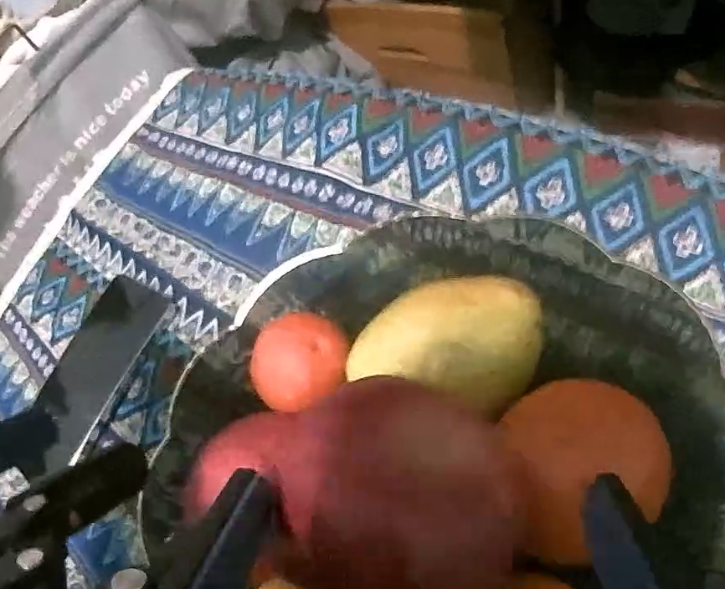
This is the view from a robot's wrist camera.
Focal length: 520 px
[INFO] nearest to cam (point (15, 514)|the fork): Not visible.
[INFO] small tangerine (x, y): (300, 360)
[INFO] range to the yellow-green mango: 0.179 meters.
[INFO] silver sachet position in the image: Not in frame.
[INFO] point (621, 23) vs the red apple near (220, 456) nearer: The red apple near (220, 456).
